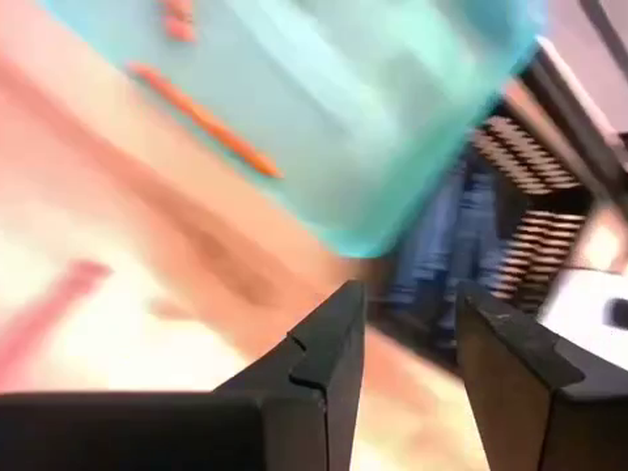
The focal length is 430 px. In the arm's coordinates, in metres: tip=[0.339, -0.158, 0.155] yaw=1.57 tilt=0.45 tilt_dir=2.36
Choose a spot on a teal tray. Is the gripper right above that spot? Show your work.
Teal tray: pixel (352, 84)
Where the gripper would land: (308, 251)
Offset right in the picture: about 0.028 m
Offset up in the picture: about 0.106 m
Picture right, in the arm's axes = (cos(yaw), sin(yaw)) = (cos(1.57), sin(1.57)) = (0.001, 1.000)
Picture up, in the arm's axes = (-sin(yaw), cos(yaw)) = (-1.000, 0.001)
Move = offset right * picture right + offset up * picture up = 0.028 * (0.001, 1.000) + 0.106 * (-1.000, 0.001) = (-0.106, 0.028) m
Goal = tip + move = (0.339, -0.158) + (-0.106, 0.028) = (0.233, -0.130) m
Length of the move = sqrt((-0.106)^2 + 0.028^2) = 0.110 m
Lined up (within 0.02 m)? 0.110 >= 0.02, so no
